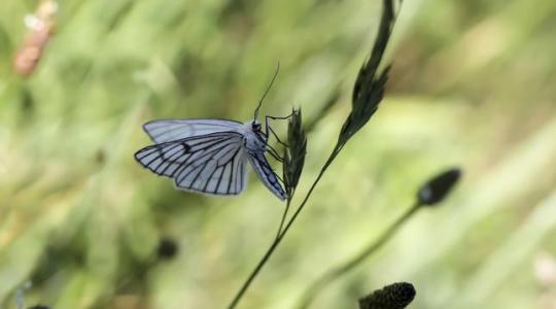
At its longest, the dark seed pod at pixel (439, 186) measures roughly 0.011 m.
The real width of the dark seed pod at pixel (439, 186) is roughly 0.004 m.
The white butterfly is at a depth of 0.203 m.
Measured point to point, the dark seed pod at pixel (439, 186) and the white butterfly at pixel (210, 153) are 0.059 m apart.
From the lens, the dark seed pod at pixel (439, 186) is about 0.241 m away.
